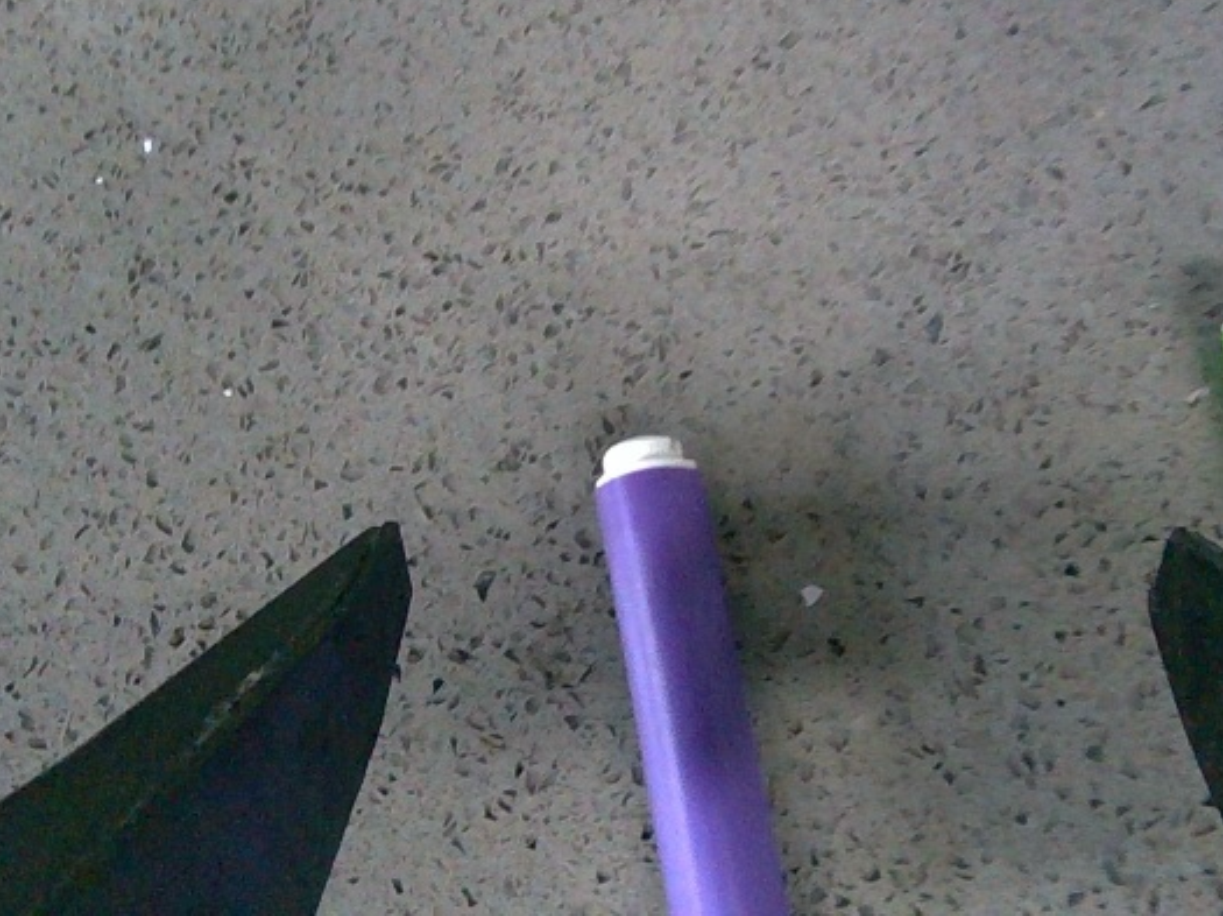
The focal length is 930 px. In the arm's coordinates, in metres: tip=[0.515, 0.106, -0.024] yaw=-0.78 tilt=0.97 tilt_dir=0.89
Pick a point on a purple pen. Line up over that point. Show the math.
Purple pen: pixel (709, 798)
Spot straight below the gripper: (778, 625)
Offset right in the picture ≈ -0.009 m
Offset up in the picture ≈ -0.023 m
Picture right, in the arm's axes = (cos(yaw), sin(yaw)) = (cos(-0.78), sin(-0.78)) = (0.711, -0.703)
Picture up, in the arm's axes = (-sin(yaw), cos(yaw)) = (0.703, 0.711)
Move = offset right × picture right + offset up × picture up = -0.009 × (0.711, -0.703) + (-0.023) × (0.703, 0.711) = (-0.023, -0.010) m
New position = tip + move = (0.515, 0.106) + (-0.023, -0.010) = (0.492, 0.096) m
Distance to move = √((-0.023)² + (-0.010)²) = 0.025 m
Lined up before the move (within 0.02 m)? 0.025 ≥ 0.02, so no
